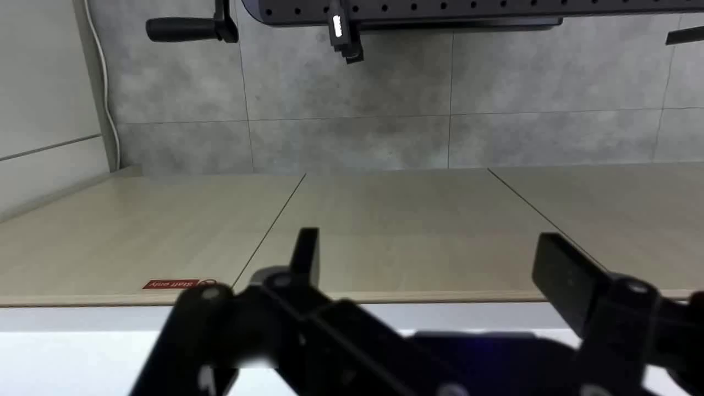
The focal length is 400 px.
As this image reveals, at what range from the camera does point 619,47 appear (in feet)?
3.616

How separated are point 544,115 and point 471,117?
206 mm

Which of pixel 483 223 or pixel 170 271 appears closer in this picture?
pixel 170 271

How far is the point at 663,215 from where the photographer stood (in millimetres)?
708

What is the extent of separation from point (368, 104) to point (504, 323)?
88.3 centimetres

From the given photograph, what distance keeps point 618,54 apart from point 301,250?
129.0 centimetres

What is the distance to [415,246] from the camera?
2.024 feet

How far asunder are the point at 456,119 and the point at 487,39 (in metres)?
0.226

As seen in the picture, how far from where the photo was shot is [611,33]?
1093mm

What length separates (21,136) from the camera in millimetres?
885

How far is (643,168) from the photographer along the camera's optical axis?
3.475ft

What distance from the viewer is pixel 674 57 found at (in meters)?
1.104

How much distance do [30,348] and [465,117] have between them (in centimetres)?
107.6

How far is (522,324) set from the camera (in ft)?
1.305

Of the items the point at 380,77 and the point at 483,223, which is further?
the point at 380,77

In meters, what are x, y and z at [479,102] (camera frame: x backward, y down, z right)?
(-1.159, -0.280, 0.361)

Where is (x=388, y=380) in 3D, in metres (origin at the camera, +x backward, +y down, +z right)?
(-0.073, 0.033, 0.006)

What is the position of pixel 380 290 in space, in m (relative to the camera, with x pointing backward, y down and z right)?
(-0.492, 0.111, 0.032)

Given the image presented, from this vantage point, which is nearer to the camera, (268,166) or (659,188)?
(659,188)

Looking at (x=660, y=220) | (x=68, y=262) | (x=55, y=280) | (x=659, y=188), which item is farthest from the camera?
(x=659, y=188)

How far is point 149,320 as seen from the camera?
43.0 cm

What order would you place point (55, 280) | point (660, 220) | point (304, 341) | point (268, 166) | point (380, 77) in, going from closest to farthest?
point (304, 341) < point (55, 280) < point (660, 220) < point (380, 77) < point (268, 166)

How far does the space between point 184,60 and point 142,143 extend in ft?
0.978
